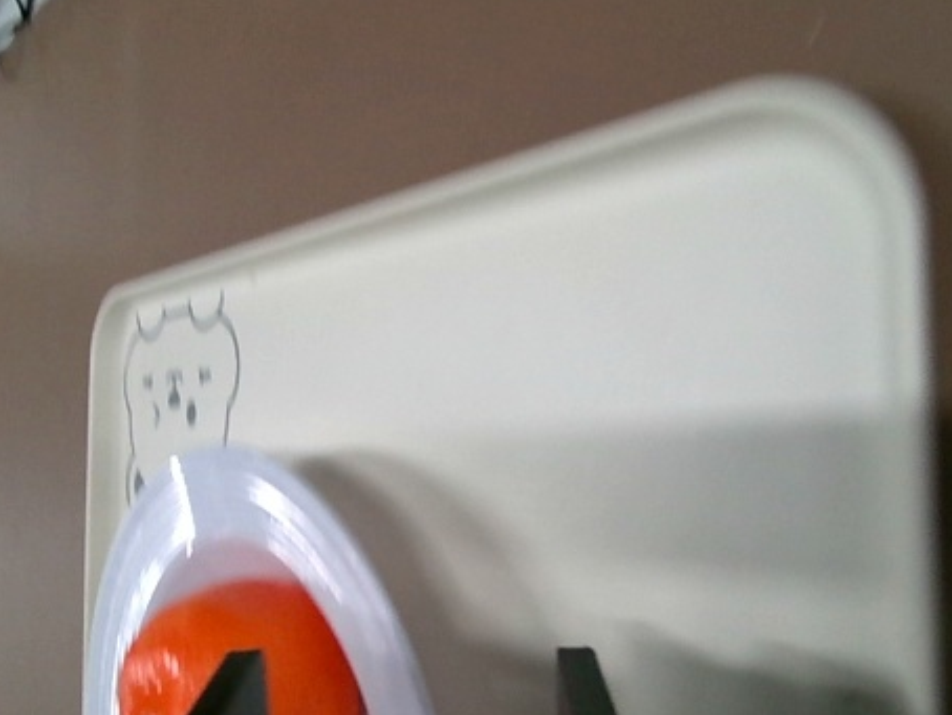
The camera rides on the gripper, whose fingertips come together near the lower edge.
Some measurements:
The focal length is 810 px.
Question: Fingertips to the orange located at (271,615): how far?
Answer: The orange located at (271,615) is 7.0 cm away.

